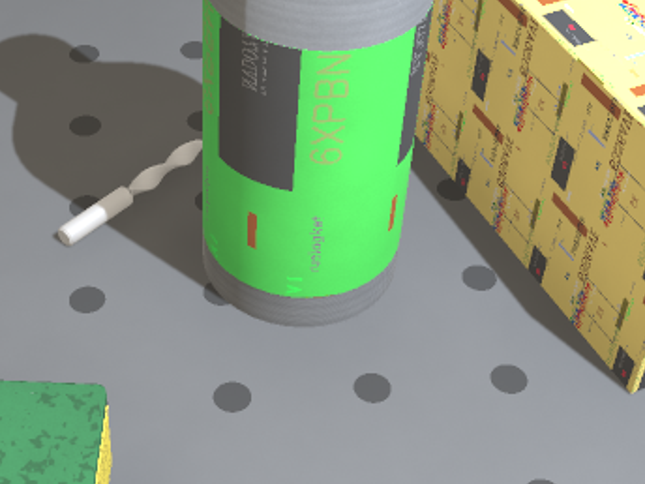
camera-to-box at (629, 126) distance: 40.2 cm
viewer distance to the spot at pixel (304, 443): 42.4 cm
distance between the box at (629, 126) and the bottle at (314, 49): 10.0 cm
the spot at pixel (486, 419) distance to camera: 43.5 cm
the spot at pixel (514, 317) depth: 46.6 cm
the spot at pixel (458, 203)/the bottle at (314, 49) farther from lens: the spot at pixel (458, 203)
